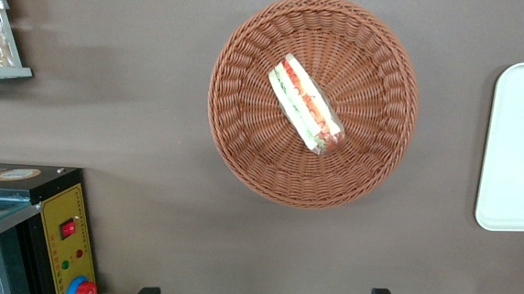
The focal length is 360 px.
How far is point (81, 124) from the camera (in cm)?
57.4
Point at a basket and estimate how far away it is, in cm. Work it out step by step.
Location: (376, 106)
Edges: (209, 102), (417, 102)
Size in pixels = 417 - 209 = 208 px
Actual size ≈ 28.9 cm
Distance from the camera = focal length × actual size / size in pixels = 360 × 28.9 / 208 = 50.0 cm
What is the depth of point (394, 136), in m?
0.512
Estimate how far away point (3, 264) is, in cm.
49.1
